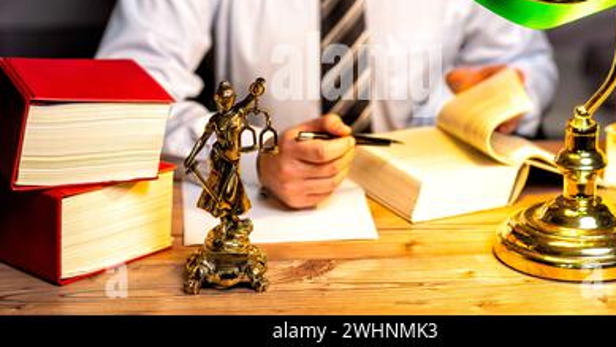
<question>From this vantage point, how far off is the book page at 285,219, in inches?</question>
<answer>72.5 inches</answer>
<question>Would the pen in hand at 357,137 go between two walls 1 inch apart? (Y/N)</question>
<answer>Y</answer>
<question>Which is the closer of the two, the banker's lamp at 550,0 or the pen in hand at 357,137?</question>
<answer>the banker's lamp</answer>
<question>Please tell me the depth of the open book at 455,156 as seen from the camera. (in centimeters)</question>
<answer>191.8 centimeters</answer>
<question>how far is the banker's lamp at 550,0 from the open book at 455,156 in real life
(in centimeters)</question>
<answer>32.9 centimeters</answer>
